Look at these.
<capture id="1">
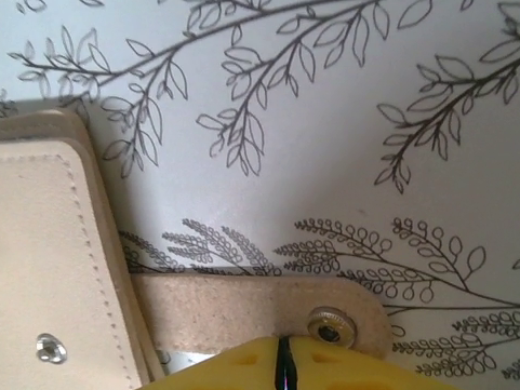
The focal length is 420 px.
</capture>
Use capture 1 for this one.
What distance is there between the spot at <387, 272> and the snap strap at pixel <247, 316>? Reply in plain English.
A straight line from the spot at <387, 272> to the snap strap at pixel <247, 316> would be 0.033 m long.
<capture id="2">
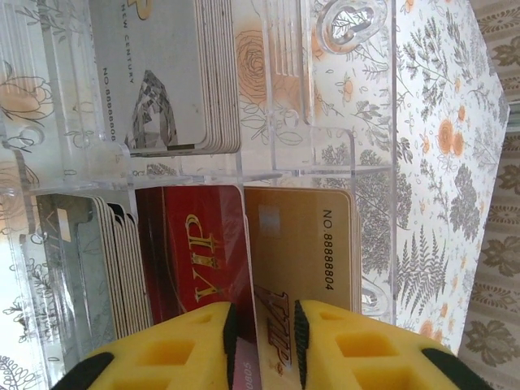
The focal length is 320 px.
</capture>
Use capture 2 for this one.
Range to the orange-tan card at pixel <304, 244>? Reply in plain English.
The orange-tan card at pixel <304, 244> lies at roughly 0.094 m from the camera.
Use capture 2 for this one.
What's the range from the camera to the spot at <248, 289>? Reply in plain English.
The z-distance from the camera to the spot at <248, 289> is 0.089 m.
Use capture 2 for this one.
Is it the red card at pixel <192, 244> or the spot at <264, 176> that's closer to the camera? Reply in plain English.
Of the red card at pixel <192, 244> and the spot at <264, 176>, nearest the camera position is the red card at pixel <192, 244>.
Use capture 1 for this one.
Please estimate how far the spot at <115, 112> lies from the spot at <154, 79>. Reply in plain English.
The spot at <115, 112> and the spot at <154, 79> are 0.013 m apart.
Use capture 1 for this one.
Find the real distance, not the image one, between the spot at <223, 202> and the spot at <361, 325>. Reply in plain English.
The estimated distance from the spot at <361, 325> to the spot at <223, 202> is 0.037 m.
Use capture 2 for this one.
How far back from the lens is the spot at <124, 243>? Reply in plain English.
The spot at <124, 243> has a depth from the camera of 0.092 m.
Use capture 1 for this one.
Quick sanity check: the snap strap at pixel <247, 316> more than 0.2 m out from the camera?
no
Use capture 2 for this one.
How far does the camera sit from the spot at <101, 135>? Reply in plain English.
Judging by eye, the spot at <101, 135> is 0.136 m from the camera.
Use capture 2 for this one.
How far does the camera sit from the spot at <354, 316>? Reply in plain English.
The spot at <354, 316> has a depth from the camera of 0.077 m.
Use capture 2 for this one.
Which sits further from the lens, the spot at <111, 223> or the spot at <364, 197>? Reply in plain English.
Measured from the camera, the farther of the spot at <364, 197> and the spot at <111, 223> is the spot at <364, 197>.
